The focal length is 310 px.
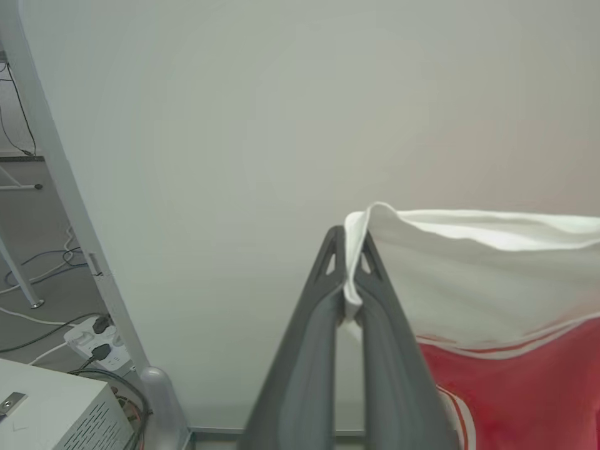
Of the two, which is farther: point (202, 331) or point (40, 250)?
point (40, 250)

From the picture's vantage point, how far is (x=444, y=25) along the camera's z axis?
222 mm

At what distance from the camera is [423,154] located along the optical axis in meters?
0.27

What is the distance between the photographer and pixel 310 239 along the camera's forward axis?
33.3 centimetres

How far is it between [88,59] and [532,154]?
16.41 inches

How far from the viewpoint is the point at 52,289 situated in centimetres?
112.5

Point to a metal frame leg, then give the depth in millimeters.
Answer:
[61,175], 340 millimeters

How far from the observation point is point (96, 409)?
1.890ft

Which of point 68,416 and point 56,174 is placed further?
point 68,416

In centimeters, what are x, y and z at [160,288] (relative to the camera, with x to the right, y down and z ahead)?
(-17.1, 7.8, 40.0)

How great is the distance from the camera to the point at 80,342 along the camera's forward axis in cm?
89.0

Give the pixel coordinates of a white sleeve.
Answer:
[499, 275]

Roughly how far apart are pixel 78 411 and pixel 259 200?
0.52 meters

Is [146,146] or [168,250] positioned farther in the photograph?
[168,250]

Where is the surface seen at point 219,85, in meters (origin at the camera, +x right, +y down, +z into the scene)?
(-0.072, -0.125, 0.277)

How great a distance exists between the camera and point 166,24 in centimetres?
26.1

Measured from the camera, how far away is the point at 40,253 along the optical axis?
1341 millimetres

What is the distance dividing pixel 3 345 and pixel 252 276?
3.195ft

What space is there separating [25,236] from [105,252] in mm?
1495

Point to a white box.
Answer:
[30, 406]
